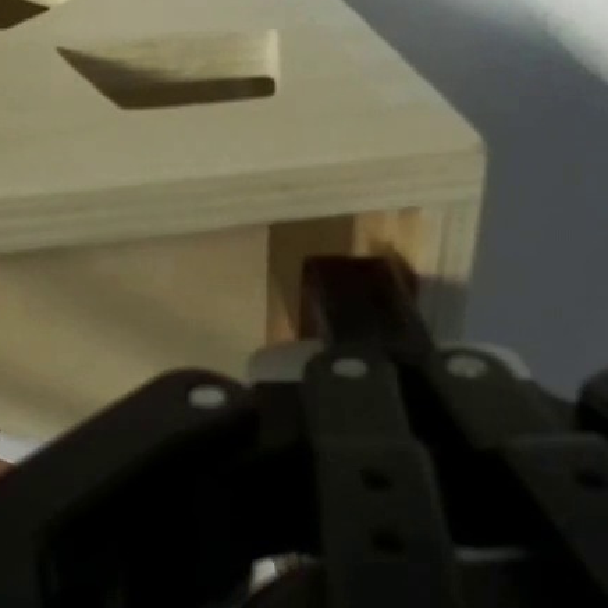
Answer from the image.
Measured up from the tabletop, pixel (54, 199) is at 14.3 centimeters.
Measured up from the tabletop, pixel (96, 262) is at 13.7 centimeters.
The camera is 26.6 centimeters above the tabletop.
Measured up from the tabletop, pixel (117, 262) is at 13.7 centimeters.
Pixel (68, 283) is 13.6 centimeters above the tabletop.
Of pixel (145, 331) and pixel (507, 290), pixel (507, 290) is lower.
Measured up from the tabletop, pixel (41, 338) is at 13.5 centimeters.
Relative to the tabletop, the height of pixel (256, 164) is 14.1 centimeters.
